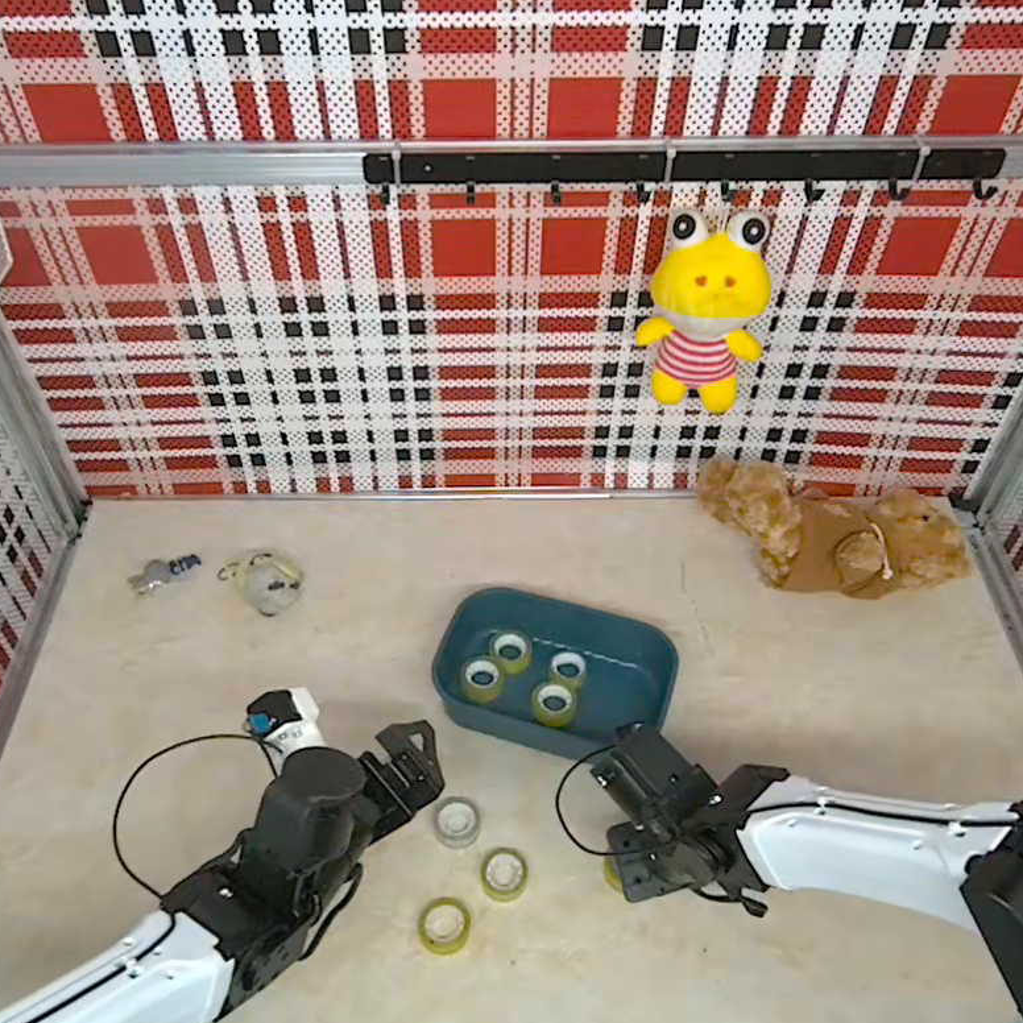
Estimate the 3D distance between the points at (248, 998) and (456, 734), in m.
0.434
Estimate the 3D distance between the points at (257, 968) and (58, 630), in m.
0.660
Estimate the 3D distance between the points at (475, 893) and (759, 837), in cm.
36.2
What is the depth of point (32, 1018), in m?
0.491
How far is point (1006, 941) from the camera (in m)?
0.475
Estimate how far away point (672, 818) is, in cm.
72.0
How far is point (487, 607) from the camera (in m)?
1.056
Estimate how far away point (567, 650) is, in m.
1.079
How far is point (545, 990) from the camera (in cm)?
86.1
